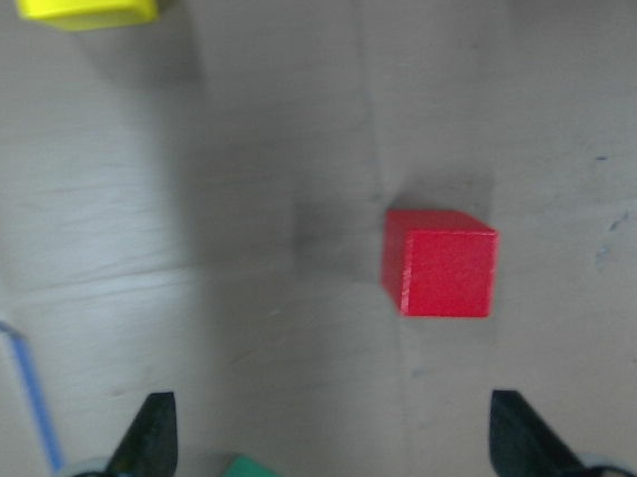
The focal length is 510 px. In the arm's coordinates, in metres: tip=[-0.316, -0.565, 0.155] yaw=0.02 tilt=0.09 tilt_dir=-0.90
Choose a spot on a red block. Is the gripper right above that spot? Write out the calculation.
Red block: at (438, 253)
Spot straight below the gripper: (303, 259)
Error right in the image ≈ 0.070 m
Error up in the image ≈ 0.015 m
Image right, in the arm's axes = (cos(yaw), sin(yaw)) = (cos(0.02), sin(0.02)) = (1.000, 0.020)
Image up, in the arm's axes = (-sin(yaw), cos(yaw)) = (-0.020, 1.000)
Move = error right × image right + error up × image up = 0.070 × (1.000, 0.020) + 0.015 × (-0.020, 1.000) = (0.070, 0.016) m
Target = tip + move = (-0.316, -0.565) + (0.070, 0.016) = (-0.246, -0.549) m
Distance to move = √(0.070² + 0.016²) = 0.072 m
Lined up (within 0.02 m)? 0.072 ≥ 0.02, so no
